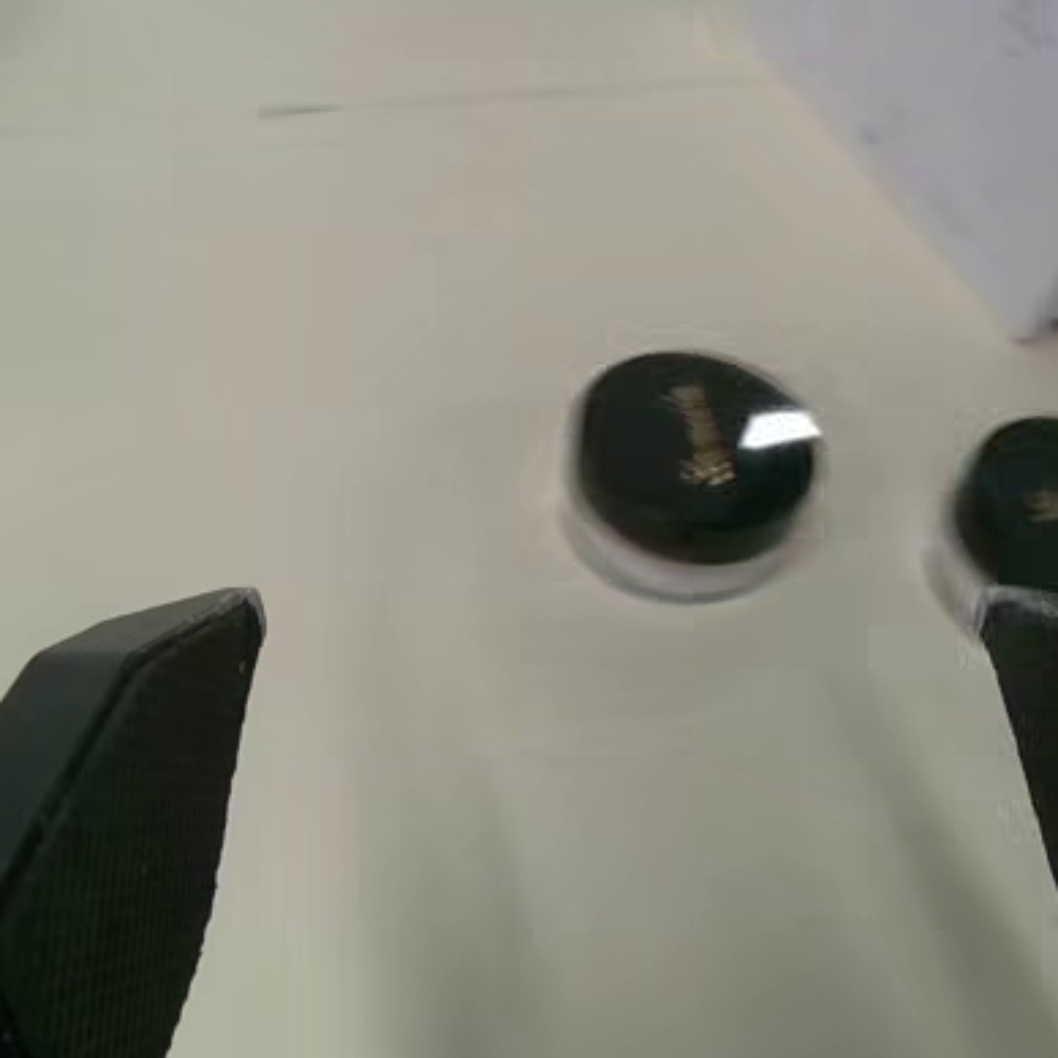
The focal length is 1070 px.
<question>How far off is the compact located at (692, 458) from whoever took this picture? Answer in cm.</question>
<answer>Around 22.5 centimetres.</answer>
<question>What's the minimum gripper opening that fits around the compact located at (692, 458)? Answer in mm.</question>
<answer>Best guess: 51 millimetres.</answer>
